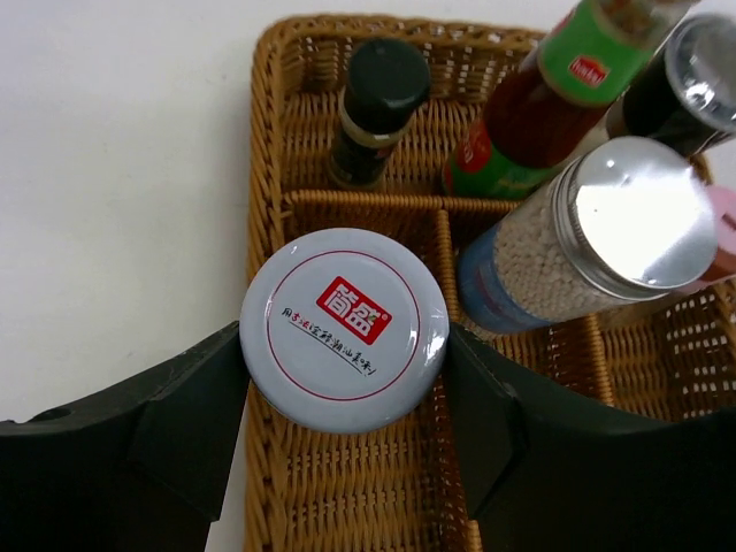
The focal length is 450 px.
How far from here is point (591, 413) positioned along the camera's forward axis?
7.1 cm

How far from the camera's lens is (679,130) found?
0.704 ft

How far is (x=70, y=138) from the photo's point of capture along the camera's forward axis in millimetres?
288

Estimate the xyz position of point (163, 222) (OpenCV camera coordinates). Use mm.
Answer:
(-125, -38, 285)

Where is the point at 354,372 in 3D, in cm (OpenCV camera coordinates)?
(-0.1, 2.6, 12.9)

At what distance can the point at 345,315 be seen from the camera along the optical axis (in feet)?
0.438

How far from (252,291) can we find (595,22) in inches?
6.40

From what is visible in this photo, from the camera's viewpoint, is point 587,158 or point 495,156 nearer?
point 587,158

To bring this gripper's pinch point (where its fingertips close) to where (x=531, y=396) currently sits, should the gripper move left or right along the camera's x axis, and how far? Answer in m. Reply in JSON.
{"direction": "right", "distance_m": 0.036}

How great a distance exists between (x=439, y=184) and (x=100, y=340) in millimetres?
240

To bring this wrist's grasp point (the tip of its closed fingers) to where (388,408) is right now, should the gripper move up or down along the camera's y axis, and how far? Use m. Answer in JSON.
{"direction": "down", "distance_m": 0.019}

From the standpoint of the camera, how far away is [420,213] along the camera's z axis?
0.259 meters

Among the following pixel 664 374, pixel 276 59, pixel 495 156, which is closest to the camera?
pixel 495 156

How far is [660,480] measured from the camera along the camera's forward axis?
0.044 meters

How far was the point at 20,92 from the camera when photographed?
29.1 cm

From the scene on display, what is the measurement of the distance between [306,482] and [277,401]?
147 millimetres

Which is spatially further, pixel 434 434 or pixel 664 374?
pixel 664 374

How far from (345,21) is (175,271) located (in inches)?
7.40

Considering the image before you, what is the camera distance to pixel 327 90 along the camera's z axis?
315 mm

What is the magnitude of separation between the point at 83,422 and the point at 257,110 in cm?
21.5

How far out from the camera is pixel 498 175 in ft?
0.808

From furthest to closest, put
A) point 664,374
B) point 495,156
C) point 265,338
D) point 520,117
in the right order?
point 664,374 > point 495,156 > point 520,117 > point 265,338

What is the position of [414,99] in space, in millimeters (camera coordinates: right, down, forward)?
(25, -85, 208)

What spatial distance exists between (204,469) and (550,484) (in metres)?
0.077

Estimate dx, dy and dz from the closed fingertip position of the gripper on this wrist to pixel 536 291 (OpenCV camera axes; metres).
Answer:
(0.079, -0.013, 0.039)

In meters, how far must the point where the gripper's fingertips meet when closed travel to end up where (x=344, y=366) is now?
0.022

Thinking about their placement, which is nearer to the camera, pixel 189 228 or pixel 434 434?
pixel 434 434
